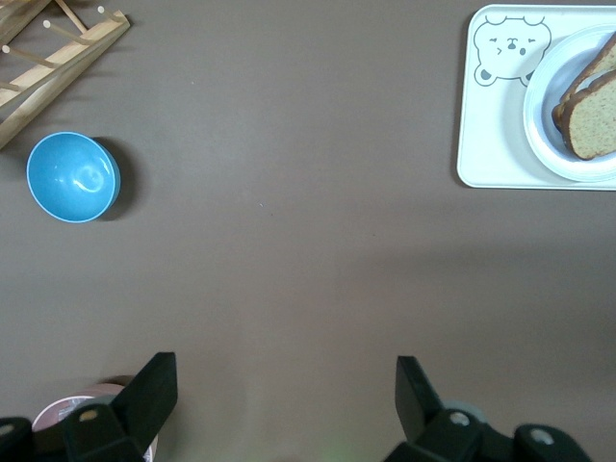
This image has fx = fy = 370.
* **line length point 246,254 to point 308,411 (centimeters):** 30.9
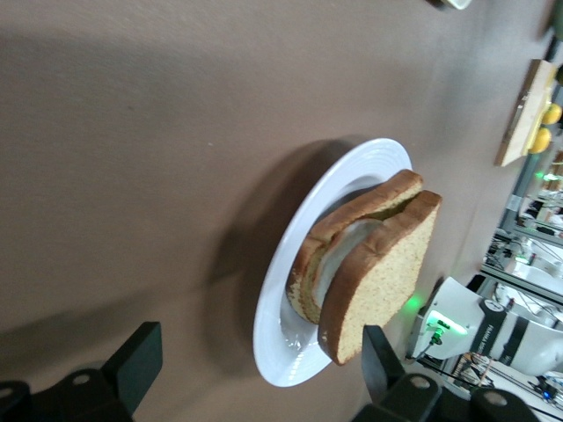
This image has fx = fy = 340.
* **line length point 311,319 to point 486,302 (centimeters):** 62.5
